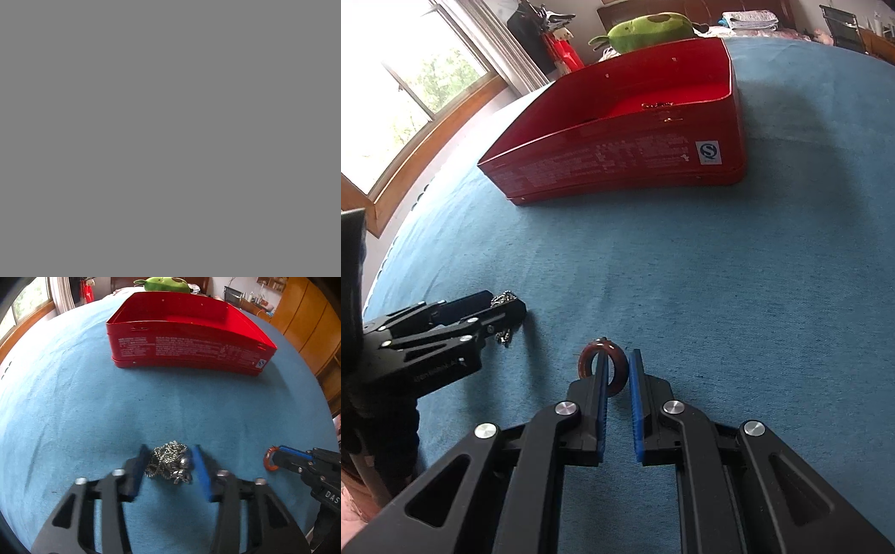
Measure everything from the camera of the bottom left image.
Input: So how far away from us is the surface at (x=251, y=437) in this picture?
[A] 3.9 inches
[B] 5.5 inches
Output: [B] 5.5 inches
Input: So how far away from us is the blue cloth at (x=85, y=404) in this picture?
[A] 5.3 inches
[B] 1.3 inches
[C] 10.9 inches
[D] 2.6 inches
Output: [A] 5.3 inches
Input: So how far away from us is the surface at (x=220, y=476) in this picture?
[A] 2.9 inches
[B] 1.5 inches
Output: [A] 2.9 inches
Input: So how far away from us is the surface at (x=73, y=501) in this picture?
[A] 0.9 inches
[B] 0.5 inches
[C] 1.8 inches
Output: [C] 1.8 inches
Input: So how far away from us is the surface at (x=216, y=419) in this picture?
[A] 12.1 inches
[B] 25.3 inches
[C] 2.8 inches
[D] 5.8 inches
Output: [D] 5.8 inches
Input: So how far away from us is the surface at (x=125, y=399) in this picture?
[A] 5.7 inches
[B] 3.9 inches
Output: [A] 5.7 inches
